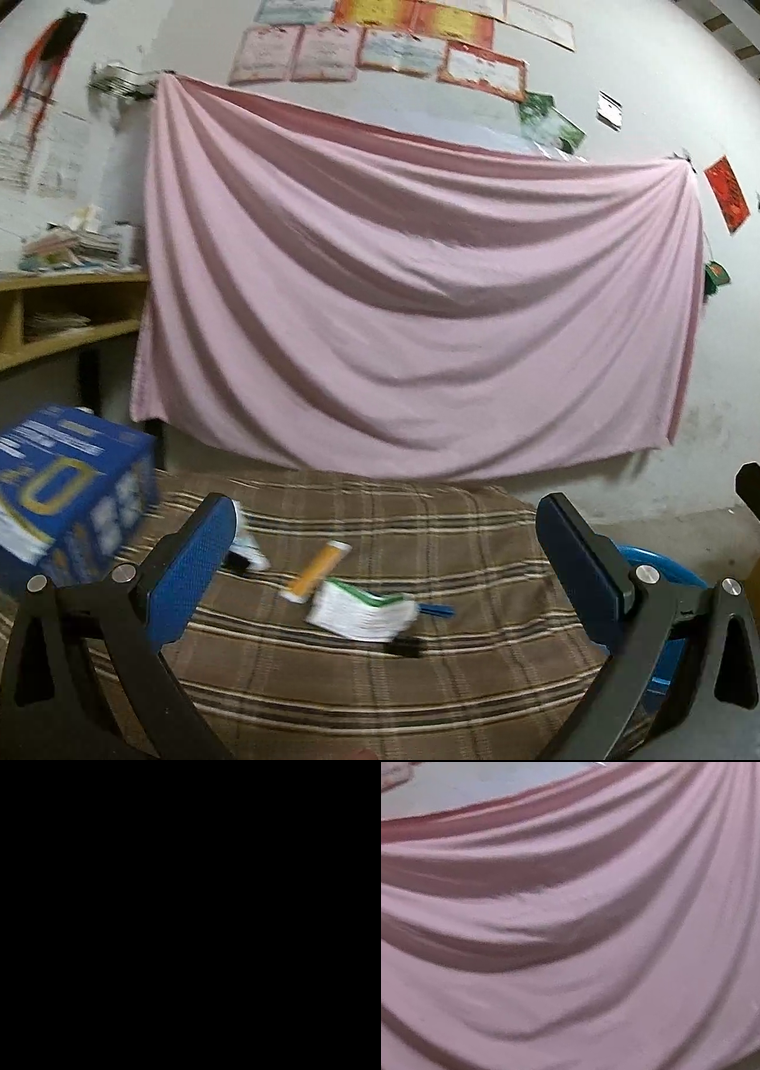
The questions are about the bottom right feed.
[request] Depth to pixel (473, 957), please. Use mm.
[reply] Roughly 947 mm from the viewpoint.
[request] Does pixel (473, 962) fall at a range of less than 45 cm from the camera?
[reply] No
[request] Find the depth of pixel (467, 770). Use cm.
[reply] Around 106.5 cm.
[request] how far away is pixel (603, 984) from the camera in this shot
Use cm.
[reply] It's 94.2 cm away.
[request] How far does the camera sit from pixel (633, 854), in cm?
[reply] 98.6 cm, roughly.
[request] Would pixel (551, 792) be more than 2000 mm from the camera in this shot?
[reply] No
